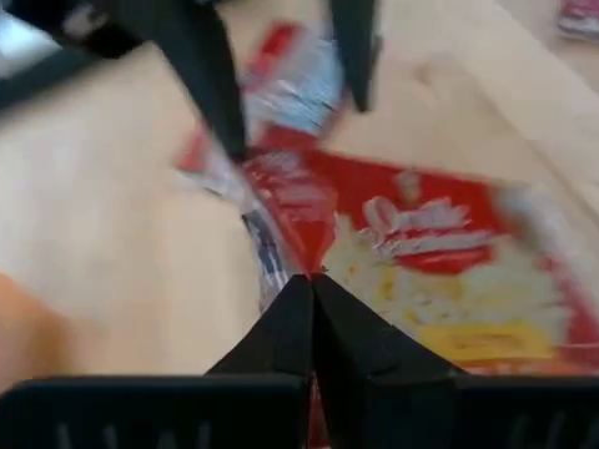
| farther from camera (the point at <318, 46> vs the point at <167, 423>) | The point at <318, 46>. |
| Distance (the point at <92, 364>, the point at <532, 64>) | 13.2in. |
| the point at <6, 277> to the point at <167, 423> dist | 10.2in. |
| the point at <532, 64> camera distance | 10.2in. |
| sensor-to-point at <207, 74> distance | 5.2in. |
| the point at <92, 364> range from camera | 9.7in. |
